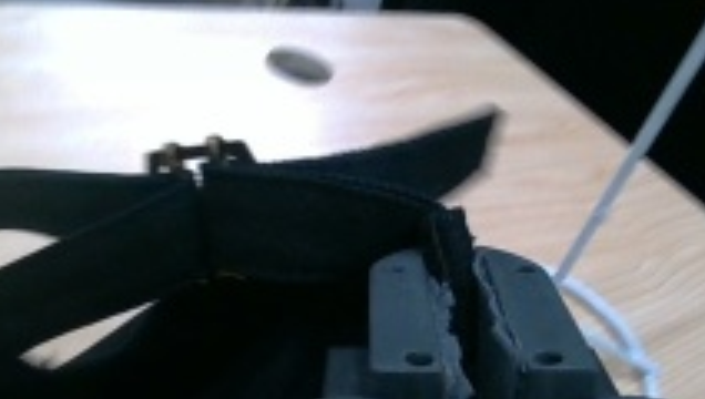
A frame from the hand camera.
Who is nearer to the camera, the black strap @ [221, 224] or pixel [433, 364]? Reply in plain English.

Going with pixel [433, 364].

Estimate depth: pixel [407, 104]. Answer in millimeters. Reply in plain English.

539 mm, roughly.

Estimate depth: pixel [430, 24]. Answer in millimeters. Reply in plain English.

Somewhere near 682 mm.

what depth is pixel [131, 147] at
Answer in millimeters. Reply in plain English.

Maybe 400 mm.

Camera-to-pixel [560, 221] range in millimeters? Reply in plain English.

It's roughly 474 mm from the lens.

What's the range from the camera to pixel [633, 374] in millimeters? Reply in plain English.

Its depth is about 372 mm.

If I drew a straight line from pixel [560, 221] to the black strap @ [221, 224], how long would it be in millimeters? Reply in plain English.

Somewhere around 392 mm.

